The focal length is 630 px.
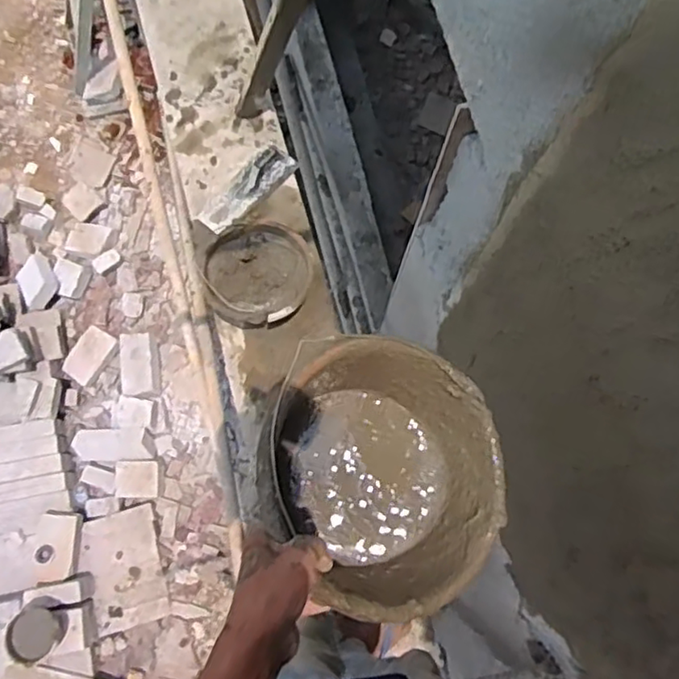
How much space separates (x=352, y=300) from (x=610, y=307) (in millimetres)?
1749

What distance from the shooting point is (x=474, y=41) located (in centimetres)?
96.6

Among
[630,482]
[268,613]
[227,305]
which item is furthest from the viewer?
[227,305]

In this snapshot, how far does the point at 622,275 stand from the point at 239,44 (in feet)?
4.884

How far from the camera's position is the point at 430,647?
1.394 m

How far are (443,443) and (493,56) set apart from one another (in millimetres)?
581

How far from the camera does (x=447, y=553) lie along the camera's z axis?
63.0 centimetres

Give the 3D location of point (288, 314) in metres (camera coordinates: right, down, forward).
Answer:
(-0.116, -0.058, 1.444)

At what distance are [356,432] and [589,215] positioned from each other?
1.151ft

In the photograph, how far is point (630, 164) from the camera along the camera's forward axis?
605mm

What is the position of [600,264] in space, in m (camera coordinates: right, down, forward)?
(0.288, -0.083, 0.701)

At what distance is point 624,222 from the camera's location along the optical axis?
0.634m

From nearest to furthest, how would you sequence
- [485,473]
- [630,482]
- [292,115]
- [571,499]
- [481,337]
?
1. [485,473]
2. [630,482]
3. [571,499]
4. [481,337]
5. [292,115]

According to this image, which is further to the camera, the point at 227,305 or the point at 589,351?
the point at 227,305

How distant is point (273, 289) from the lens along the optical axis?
58.06 inches

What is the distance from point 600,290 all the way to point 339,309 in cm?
175.7

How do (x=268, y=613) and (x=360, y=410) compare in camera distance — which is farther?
(x=360, y=410)

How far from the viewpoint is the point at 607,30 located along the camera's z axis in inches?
25.07

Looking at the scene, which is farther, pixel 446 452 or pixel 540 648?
pixel 540 648

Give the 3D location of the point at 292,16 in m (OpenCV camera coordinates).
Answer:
(-0.104, -0.712, 1.399)

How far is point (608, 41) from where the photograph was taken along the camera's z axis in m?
0.638

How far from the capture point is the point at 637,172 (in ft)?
1.948

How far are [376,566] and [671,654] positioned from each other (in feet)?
1.348
